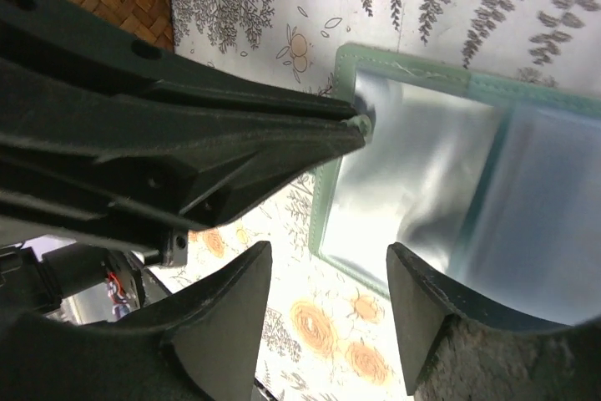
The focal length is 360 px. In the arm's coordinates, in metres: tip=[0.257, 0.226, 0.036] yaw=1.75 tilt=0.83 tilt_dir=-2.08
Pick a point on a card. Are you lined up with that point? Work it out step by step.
Card: at (399, 175)
Going straight down, the gripper lands at: (370, 224)
Offset right in the image ≈ 0.014 m
Offset up in the image ≈ 0.027 m
Image right, in the arm's axes = (cos(yaw), sin(yaw)) = (cos(1.75), sin(1.75)) = (-0.178, 0.984)
Image up, in the arm's axes = (-sin(yaw), cos(yaw)) = (-0.984, -0.178)
Move = offset right * image right + offset up * image up = 0.014 * (-0.178, 0.984) + 0.027 * (-0.984, -0.178) = (-0.029, 0.009) m
Goal = tip + move = (0.257, 0.226) + (-0.029, 0.009) = (0.228, 0.235) m
Distance to move = sqrt((-0.029)^2 + 0.009^2) = 0.030 m
Lined up (within 0.02 m)? 0.030 >= 0.02, so no
